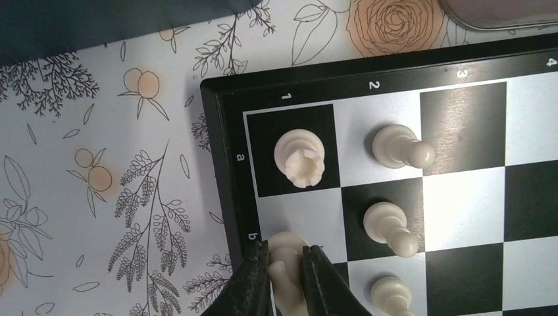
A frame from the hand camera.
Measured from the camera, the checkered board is 10.4 cm away.
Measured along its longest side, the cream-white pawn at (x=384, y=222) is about 2.2 cm.
